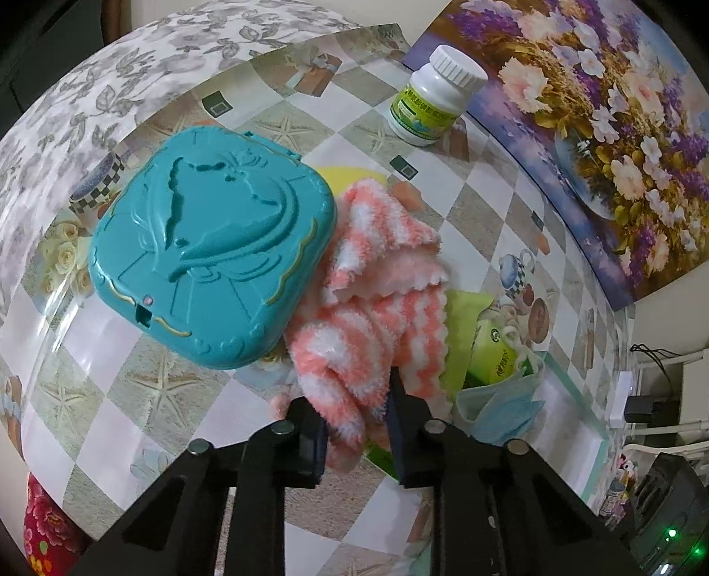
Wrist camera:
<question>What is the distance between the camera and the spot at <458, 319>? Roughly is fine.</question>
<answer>8 inches</answer>
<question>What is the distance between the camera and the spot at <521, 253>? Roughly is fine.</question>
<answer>11 inches</answer>
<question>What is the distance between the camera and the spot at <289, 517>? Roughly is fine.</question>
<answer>5 inches</answer>
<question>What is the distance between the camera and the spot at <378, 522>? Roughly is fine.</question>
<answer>6 inches</answer>
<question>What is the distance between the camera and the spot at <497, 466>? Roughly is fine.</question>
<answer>2 inches</answer>
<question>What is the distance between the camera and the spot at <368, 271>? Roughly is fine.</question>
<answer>4 inches</answer>
